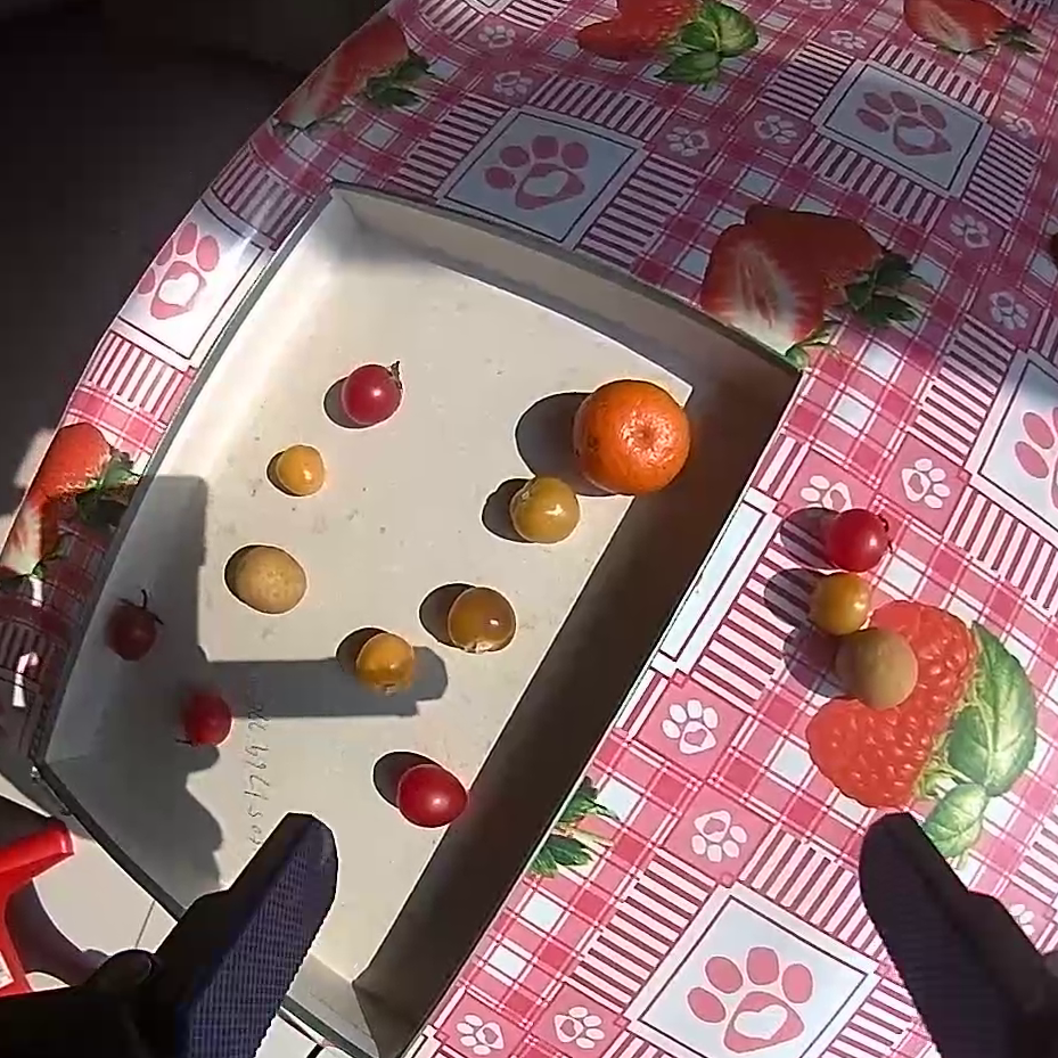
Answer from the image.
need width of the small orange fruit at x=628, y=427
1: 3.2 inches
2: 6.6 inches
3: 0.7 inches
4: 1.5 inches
4
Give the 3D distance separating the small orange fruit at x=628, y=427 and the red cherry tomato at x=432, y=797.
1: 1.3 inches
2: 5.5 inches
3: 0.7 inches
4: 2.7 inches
2
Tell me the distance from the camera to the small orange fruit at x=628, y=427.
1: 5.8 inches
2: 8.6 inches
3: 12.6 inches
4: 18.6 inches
2
